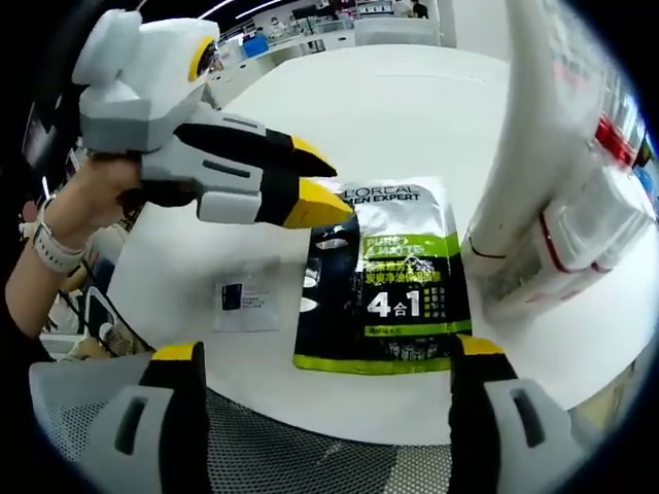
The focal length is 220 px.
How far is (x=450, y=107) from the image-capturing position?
23.5 cm

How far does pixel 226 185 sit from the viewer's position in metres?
0.092

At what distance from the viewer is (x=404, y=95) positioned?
0.907 feet

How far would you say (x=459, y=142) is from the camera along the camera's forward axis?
0.637 ft

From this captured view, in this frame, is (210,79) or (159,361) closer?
(159,361)

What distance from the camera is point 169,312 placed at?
0.587 ft

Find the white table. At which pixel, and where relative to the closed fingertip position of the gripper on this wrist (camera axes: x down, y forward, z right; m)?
(412, 93), offset (-0.312, 0.149, 0.132)

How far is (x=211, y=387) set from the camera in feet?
0.429

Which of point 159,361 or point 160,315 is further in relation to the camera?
point 160,315

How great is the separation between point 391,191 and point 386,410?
0.168 m

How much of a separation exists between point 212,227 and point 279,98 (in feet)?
1.150

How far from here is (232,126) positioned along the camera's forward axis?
12.2cm

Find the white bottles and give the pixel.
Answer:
(546, 185)

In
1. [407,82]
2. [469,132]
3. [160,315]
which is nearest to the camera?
[160,315]

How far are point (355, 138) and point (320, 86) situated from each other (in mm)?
251

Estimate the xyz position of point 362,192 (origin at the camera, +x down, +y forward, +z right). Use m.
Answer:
(-0.047, 0.186, 0.032)

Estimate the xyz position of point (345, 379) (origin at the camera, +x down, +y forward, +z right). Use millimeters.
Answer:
(84, 118, 12)

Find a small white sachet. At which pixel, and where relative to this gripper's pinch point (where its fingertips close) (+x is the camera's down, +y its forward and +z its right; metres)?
(247, 298), offset (-0.013, 0.036, -0.075)

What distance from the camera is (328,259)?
0.528ft

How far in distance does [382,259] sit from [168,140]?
152 mm

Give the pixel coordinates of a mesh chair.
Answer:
[309,453]
